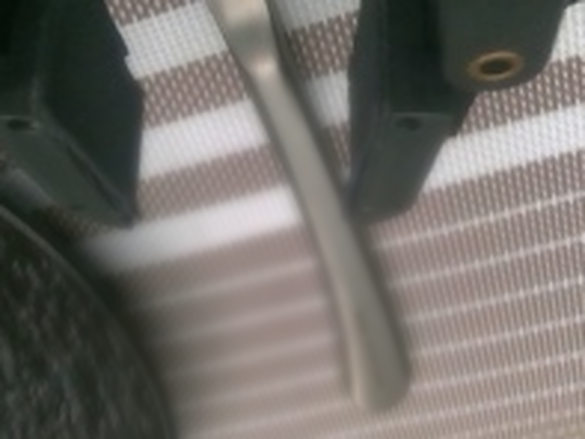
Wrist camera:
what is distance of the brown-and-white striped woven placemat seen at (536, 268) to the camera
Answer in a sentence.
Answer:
The camera sees the brown-and-white striped woven placemat seen at (536, 268) at a depth of 161mm.
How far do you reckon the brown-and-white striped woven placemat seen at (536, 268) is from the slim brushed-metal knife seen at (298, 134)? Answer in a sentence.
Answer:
Between the brown-and-white striped woven placemat seen at (536, 268) and the slim brushed-metal knife seen at (298, 134), the distance is 71mm.
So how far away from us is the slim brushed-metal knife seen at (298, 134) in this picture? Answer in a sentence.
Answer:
Judging by eye, the slim brushed-metal knife seen at (298, 134) is 139mm from the camera.
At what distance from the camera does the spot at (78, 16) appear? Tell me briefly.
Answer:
The spot at (78, 16) sits 81mm from the camera.
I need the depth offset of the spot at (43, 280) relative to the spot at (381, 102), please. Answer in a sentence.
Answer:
Behind the spot at (381, 102), at a greater camera distance, sits the spot at (43, 280), by 66mm.
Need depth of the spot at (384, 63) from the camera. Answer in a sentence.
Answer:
The camera's distance to the spot at (384, 63) comes out to 71mm.
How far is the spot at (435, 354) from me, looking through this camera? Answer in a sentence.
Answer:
The spot at (435, 354) has a depth from the camera of 178mm.
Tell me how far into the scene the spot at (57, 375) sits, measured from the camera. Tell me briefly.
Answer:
The spot at (57, 375) is at a depth of 159mm.
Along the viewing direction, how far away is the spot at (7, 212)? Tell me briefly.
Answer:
The camera is separated from the spot at (7, 212) by 126mm.
